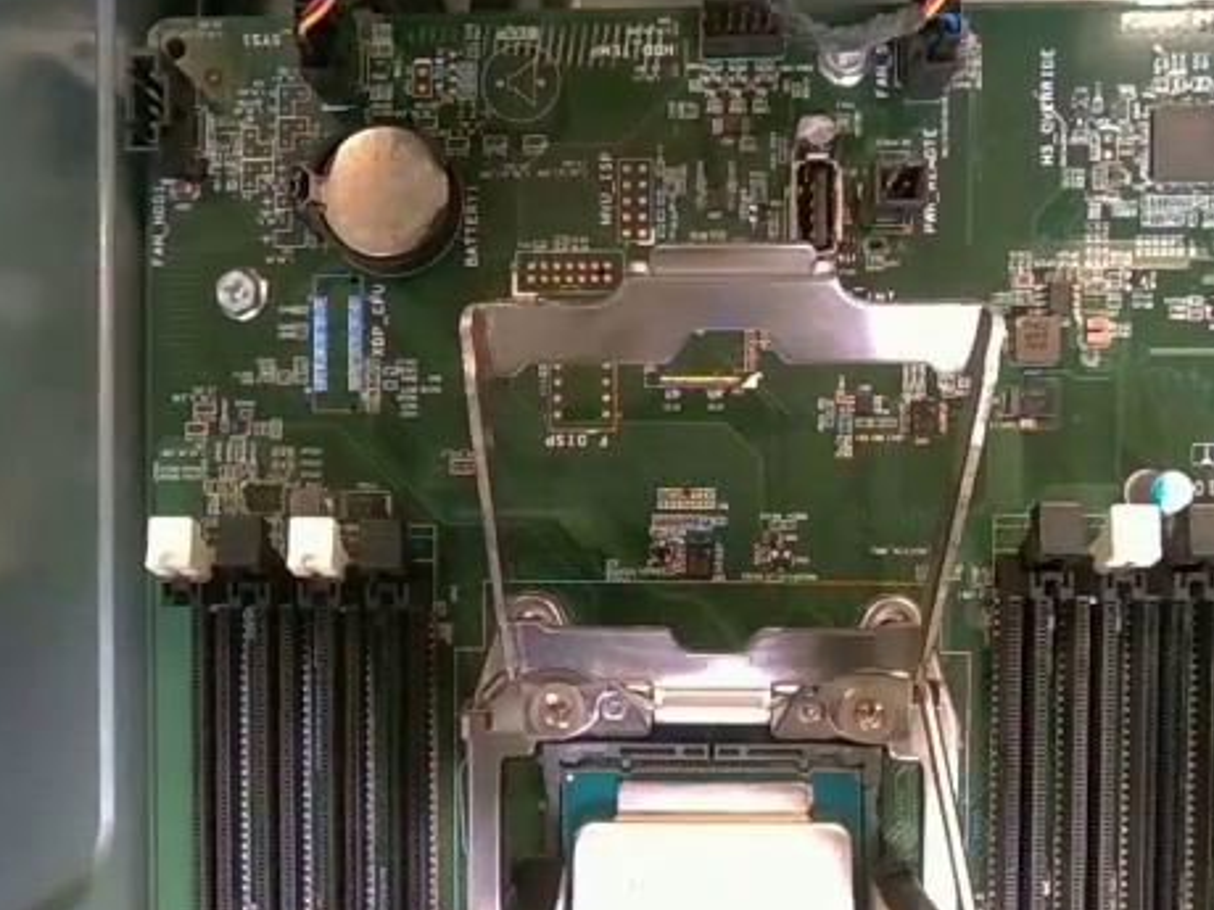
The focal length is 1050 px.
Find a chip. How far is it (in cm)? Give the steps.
Pixel: (1188, 133)
Edge pixels: (1188, 104), (1188, 183)
Apparent size = 183 - 104 = 79 px
Actual size ~ 1.2 cm
Depth = focal length * actual size / apparent size = 1050 * 1.2 / 79 = 15.9 cm
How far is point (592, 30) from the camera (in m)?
0.161
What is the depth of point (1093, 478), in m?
0.159
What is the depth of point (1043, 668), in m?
0.157
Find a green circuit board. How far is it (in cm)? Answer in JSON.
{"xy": [724, 497], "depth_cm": 16.1}
